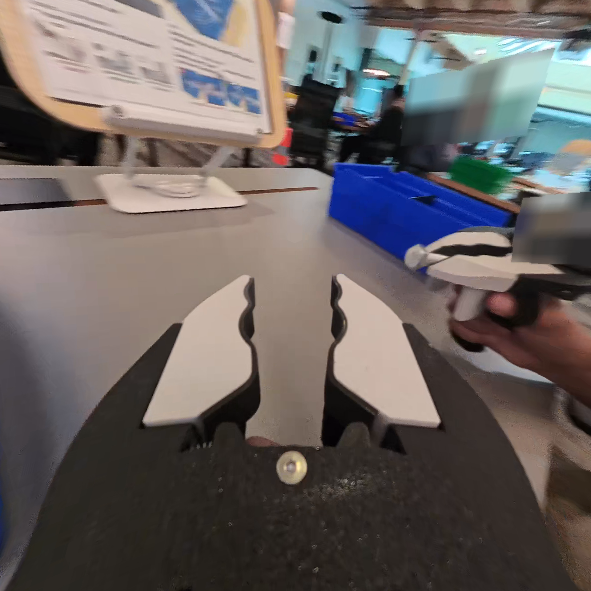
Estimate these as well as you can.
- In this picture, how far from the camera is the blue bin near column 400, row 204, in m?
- 0.412 metres
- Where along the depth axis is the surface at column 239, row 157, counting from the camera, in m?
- 3.620 metres
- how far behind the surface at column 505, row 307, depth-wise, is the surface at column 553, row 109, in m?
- 4.504 metres
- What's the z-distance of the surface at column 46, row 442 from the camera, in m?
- 0.150 metres
